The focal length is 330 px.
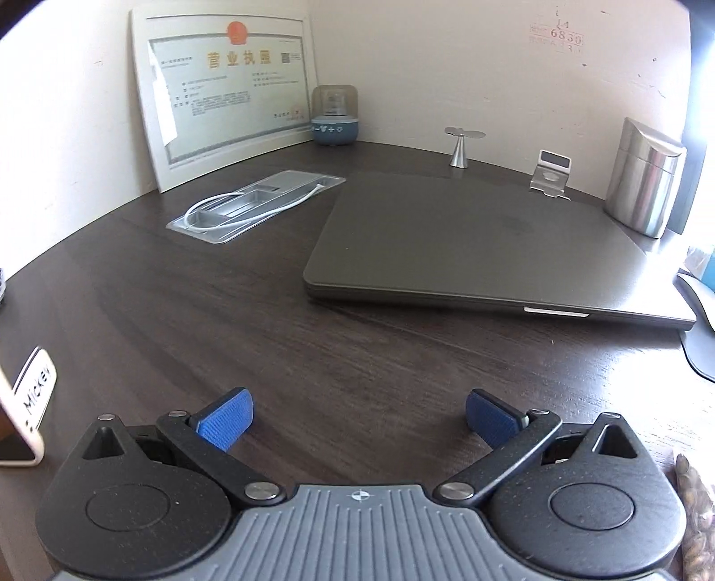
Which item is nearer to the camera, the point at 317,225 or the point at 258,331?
the point at 258,331

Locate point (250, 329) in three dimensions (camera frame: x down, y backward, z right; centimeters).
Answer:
(0.9, -19.3, -6.3)

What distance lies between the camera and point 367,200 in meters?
0.281

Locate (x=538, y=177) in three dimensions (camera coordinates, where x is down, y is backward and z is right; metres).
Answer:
(-0.196, -0.397, 0.263)

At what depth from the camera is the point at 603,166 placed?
0.404 metres

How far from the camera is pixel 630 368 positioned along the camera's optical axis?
15.6 centimetres

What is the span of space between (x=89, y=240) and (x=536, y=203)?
0.543 metres

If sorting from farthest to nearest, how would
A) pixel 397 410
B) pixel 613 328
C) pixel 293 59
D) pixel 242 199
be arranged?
pixel 293 59
pixel 242 199
pixel 613 328
pixel 397 410

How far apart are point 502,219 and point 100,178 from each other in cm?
54.6

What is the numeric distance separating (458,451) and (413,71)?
24.88 inches

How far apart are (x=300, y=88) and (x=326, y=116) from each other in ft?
0.365

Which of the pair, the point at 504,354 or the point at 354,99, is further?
the point at 354,99

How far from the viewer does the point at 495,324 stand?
19.3cm

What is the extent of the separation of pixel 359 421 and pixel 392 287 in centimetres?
8.0

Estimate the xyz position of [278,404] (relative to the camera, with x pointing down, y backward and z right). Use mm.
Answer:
(43, -151, -37)

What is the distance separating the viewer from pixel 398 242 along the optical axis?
8.89 inches

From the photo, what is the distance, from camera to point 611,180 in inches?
14.32

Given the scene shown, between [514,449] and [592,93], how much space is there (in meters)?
0.595

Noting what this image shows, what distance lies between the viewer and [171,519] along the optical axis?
43 millimetres

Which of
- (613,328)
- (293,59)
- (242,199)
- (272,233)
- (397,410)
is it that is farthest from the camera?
(293,59)

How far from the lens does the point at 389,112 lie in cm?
56.5

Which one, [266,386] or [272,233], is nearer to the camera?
[266,386]

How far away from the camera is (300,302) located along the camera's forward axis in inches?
8.35
